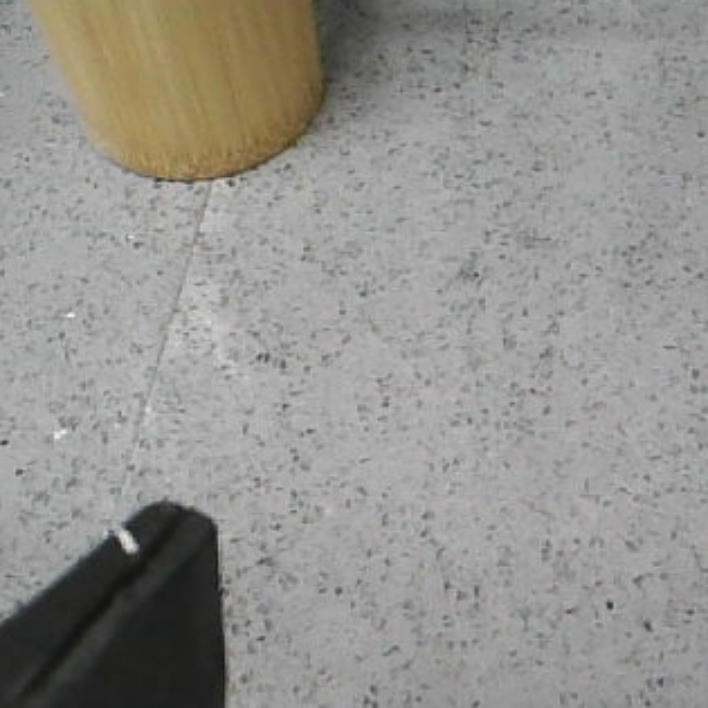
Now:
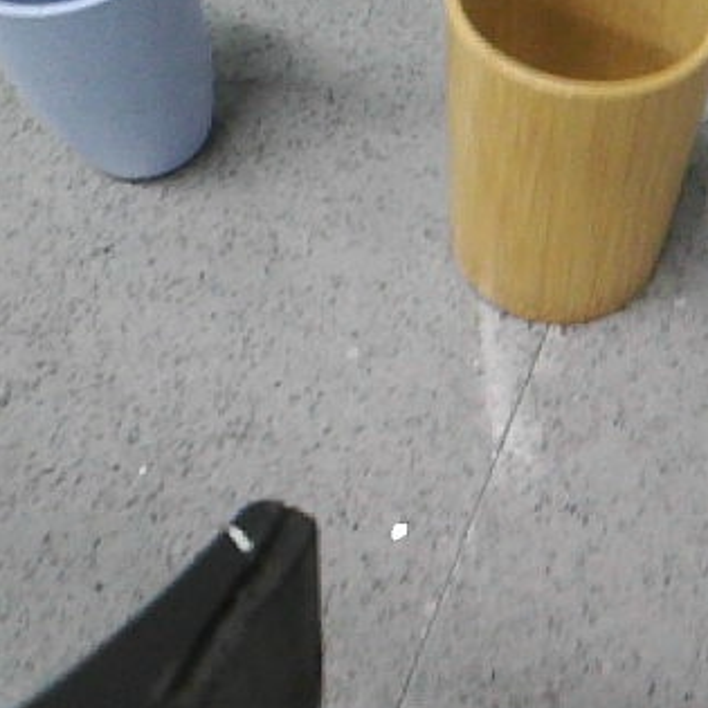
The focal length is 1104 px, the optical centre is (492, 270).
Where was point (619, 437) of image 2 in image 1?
[309, 272]
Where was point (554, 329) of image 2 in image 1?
[218, 182]
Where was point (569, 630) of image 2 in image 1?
[281, 483]
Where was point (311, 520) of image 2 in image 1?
on the gripper
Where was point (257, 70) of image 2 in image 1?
out of view
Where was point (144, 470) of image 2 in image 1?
out of view
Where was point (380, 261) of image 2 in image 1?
[3, 160]
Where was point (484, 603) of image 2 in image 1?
[175, 481]
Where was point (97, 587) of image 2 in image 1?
out of view
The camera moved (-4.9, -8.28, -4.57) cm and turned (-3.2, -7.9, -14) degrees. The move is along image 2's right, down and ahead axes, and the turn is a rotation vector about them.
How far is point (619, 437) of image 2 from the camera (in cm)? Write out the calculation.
Match in image 1: (309, 272)
Lens distortion: small
Without the rotation = (309, 272) rotated by (3.2, 7.9, 14) degrees = (474, 186)
Shift in y = 186 - 437 = -251 px
Pixels from centre = 186 - 270 = -84 px
Depth = (focal length * move down - pixels from centre * move ahead) / shift = (1104 * (-8.28) - (-84) * (-4.57)) / (-251) = (-9141.12 - 383.88) / (-251) = -9525 / (-251) = 37.9 cm
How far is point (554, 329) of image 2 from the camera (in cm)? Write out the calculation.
Match in image 1: (218, 182)
Lens distortion: small
Without the rotation = (218, 182) rotated by (3.2, 7.9, 14) degrees = (409, 78)
Shift in y = 78 - 329 = -251 px
Pixels from centre = 78 - 270 = -192 px
Depth = (focal length * move down - pixels from centre * move ahead) / shift = (1104 * (-8.28) - (-192) * (-4.57)) / (-251) = (-9141.12 - 877.44) / (-251) = -10018.56 / (-251) = 39.9 cm
